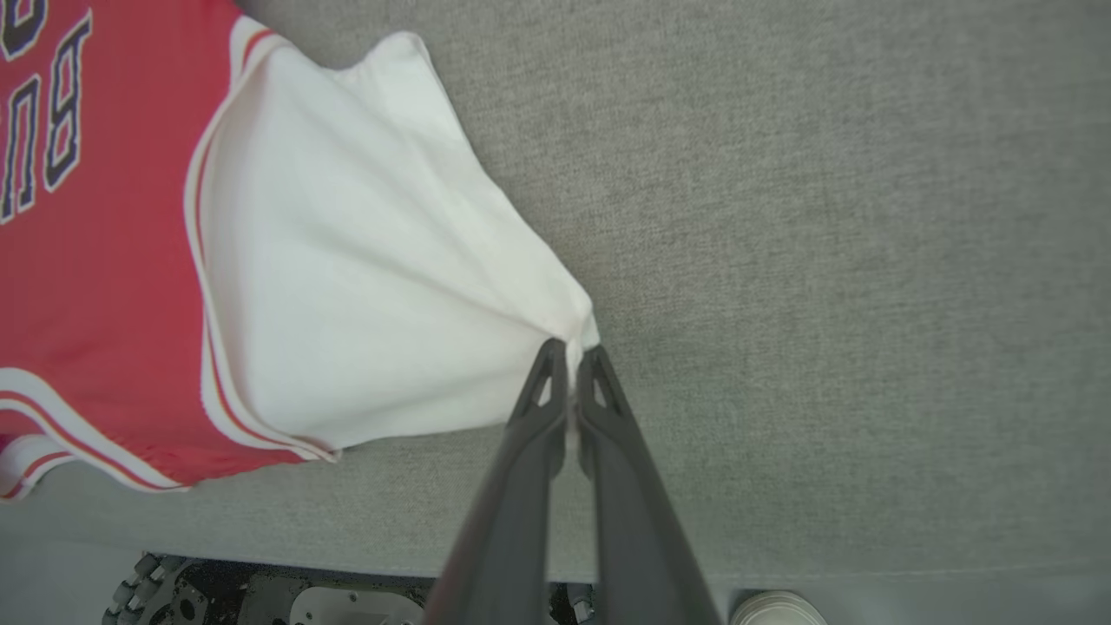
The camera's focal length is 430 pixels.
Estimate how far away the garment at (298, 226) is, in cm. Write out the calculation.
Physical span ≈ 13.3 cm
Edges: (298, 52), (298, 460)
Span in pixels = 460 − 52 = 408 px
Distance from the camera = focal length × physical span / span in pixels = 430 × 13.3 / 408 = 14.0 cm
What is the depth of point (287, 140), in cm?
12.6
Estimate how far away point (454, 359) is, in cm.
12.4
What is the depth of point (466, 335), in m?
0.12
